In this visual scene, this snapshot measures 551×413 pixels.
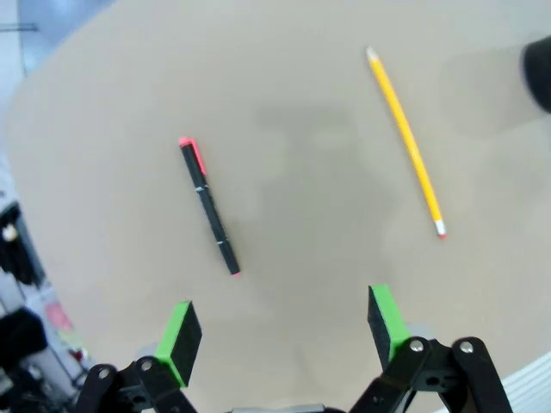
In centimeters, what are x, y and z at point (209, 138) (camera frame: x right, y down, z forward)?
(-6.2, -6.8, 27.6)

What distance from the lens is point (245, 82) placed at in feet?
0.866

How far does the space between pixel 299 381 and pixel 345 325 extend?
0.087 metres

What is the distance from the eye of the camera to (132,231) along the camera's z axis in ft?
0.984

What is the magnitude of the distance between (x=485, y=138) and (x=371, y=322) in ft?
0.753

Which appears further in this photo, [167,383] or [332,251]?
[332,251]

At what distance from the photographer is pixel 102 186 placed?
0.296 metres

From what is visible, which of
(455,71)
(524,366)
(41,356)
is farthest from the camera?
(41,356)

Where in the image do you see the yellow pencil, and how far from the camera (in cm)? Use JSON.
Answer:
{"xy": [406, 143], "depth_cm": 25.4}

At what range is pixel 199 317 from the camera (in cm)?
30.6

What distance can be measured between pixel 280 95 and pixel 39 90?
30.9 centimetres

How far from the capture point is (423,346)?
91 mm

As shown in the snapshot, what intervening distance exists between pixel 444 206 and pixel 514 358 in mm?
236

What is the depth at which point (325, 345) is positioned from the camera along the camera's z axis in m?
0.296

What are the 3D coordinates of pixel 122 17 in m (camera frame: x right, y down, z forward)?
(-0.170, -0.214, 0.265)

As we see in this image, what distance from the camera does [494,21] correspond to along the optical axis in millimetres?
222

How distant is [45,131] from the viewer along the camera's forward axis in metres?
0.296

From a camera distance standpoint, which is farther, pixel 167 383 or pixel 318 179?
pixel 318 179
